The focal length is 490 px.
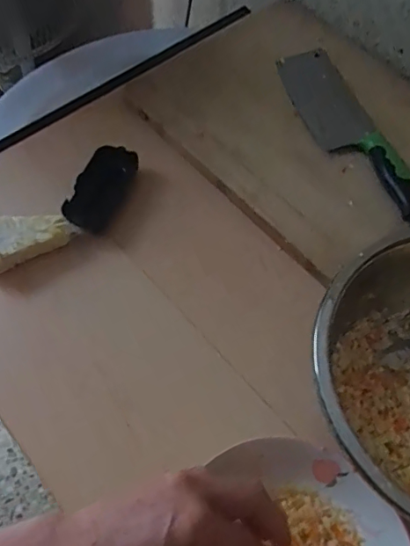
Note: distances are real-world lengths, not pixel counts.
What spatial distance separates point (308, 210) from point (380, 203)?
75 millimetres

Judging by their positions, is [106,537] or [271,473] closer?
[106,537]

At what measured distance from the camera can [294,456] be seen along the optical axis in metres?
0.388

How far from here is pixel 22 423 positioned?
0.510 m

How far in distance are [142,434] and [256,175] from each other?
12.80 inches

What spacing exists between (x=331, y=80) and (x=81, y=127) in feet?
1.030

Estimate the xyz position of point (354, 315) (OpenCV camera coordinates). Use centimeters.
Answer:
(14.1, 4.0, 46.6)

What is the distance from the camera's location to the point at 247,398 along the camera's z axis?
583 millimetres

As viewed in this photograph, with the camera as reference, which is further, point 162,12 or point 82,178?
point 162,12

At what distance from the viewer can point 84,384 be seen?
537mm

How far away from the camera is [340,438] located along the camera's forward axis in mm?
345

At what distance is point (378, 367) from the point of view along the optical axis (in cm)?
46.5

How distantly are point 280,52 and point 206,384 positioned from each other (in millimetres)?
448

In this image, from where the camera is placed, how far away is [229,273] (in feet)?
1.797

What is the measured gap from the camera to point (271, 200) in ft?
1.816

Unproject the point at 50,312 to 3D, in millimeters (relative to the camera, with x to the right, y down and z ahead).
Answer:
(-159, 41, 505)

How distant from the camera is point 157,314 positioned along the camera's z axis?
0.549m

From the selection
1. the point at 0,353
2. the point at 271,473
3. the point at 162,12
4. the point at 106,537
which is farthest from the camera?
the point at 162,12

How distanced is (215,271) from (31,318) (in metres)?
0.200

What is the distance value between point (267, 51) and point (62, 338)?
18.12 inches

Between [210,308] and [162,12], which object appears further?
[162,12]

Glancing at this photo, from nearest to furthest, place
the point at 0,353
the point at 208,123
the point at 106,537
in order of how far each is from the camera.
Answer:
the point at 106,537
the point at 0,353
the point at 208,123

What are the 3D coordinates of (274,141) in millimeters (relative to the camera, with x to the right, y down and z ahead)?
(81, -154, 588)
